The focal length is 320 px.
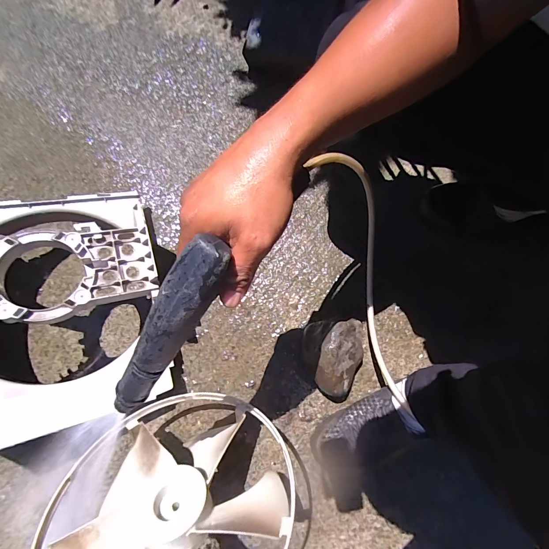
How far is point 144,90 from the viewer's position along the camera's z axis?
756 millimetres

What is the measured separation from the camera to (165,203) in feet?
2.26

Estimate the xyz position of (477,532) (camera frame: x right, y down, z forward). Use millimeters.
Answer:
(359, 457, 566)

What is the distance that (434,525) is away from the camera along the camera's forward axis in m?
0.57

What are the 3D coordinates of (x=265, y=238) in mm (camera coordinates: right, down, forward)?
(-7, -27, 246)

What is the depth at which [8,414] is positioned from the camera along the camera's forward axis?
47.5cm

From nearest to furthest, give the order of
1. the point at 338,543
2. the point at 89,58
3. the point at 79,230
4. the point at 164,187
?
the point at 79,230, the point at 338,543, the point at 164,187, the point at 89,58

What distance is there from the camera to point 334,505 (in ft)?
1.87

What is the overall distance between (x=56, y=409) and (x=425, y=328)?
0.68m

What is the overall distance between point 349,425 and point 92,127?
0.82 meters

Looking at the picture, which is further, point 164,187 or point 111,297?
point 164,187

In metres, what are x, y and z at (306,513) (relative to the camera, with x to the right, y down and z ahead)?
(0.056, 0.421, 0.564)

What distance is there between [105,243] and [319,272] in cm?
39.5

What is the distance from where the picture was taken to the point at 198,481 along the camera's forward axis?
425 mm

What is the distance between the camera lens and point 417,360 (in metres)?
0.62

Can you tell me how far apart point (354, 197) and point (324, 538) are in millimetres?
652

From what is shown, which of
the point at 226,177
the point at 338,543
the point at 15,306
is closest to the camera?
the point at 226,177

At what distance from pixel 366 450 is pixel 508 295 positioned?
41.0 centimetres

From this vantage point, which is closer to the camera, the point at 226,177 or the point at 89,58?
the point at 226,177

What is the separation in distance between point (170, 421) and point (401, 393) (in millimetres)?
418

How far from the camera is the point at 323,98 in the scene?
0.24 meters

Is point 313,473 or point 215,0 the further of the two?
point 215,0

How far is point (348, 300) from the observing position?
0.64 meters
